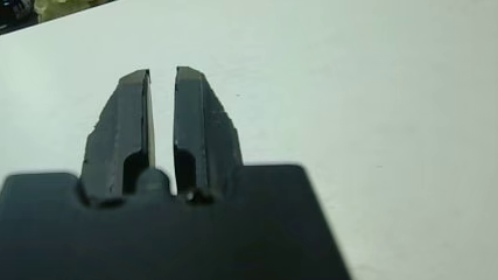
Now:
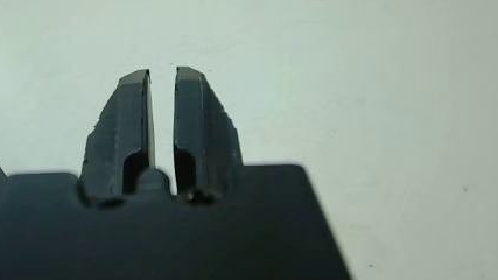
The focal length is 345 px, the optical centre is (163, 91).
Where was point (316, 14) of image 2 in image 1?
[354, 28]
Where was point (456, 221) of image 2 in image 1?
out of view
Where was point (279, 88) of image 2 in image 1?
[315, 108]
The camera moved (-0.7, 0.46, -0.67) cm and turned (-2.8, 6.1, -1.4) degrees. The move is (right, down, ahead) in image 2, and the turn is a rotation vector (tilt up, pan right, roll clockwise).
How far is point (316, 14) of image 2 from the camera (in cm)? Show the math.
Match in image 1: (354, 28)
Lens distortion: small
With the camera's turn undone = (354, 28) rotated by (2.8, -6.1, 1.4) degrees = (312, 18)
Disparity in x = 312 - 316 = -4 px, too small to triangulate
Estimated depth ≈ 35.1 cm
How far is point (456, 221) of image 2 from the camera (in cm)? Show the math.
Match in image 1: out of view, so can't triangulate
Estimated depth ≈ 16.0 cm
